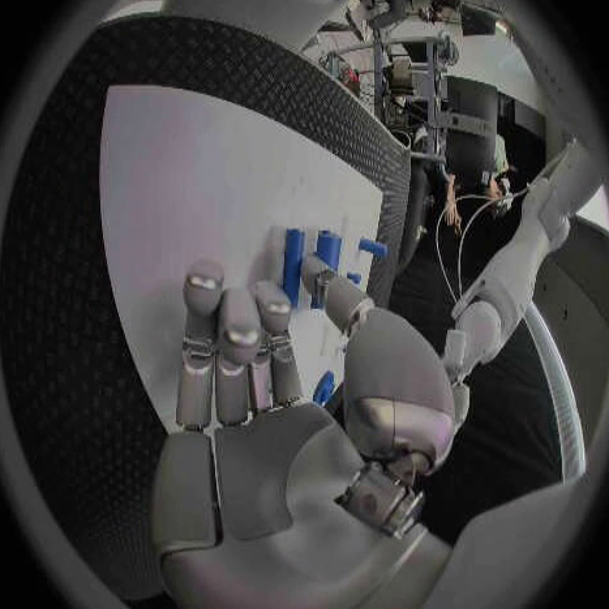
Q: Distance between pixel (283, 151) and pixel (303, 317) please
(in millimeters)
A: 139
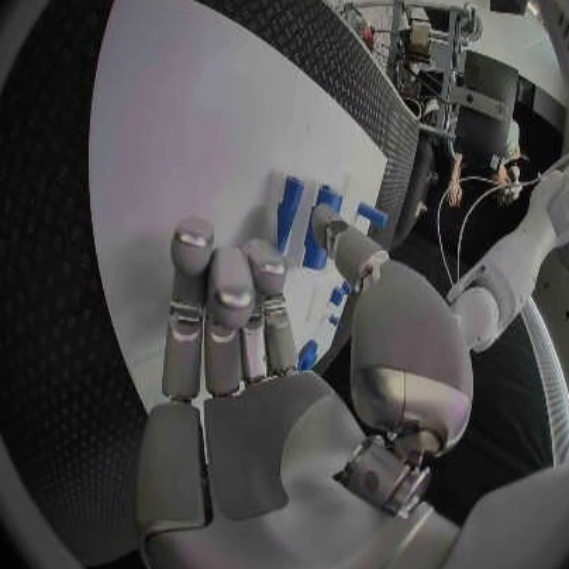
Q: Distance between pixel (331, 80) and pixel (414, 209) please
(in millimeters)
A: 1485
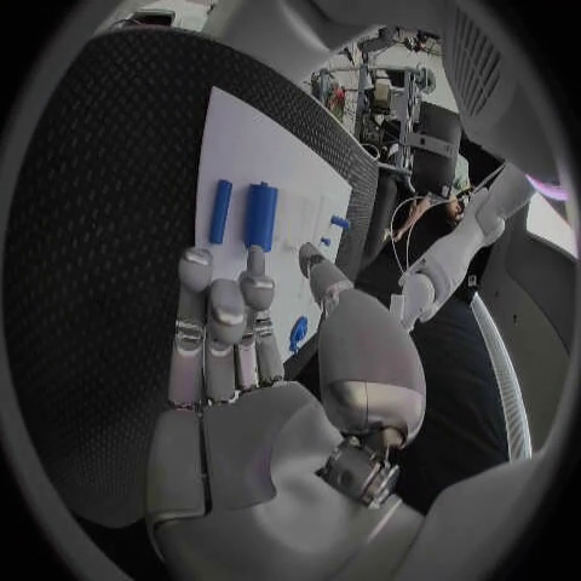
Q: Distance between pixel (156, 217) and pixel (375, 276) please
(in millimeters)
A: 2424
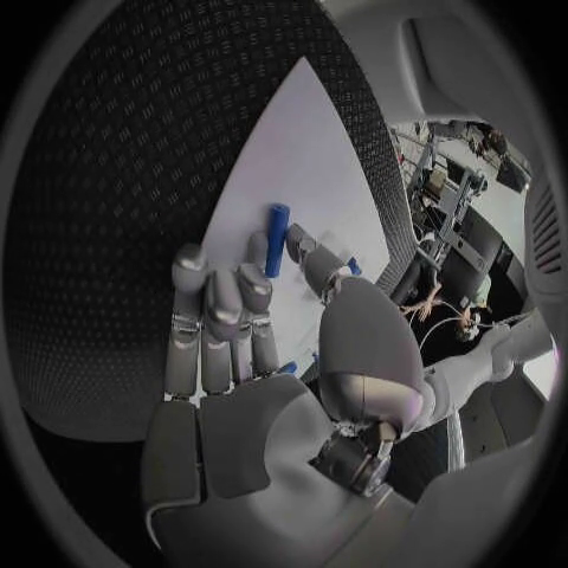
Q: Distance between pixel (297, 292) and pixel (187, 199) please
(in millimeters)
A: 147
